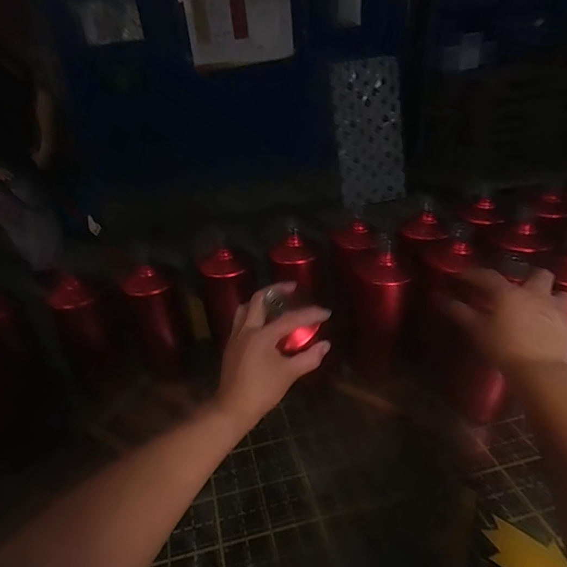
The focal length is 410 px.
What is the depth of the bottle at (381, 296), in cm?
55.8
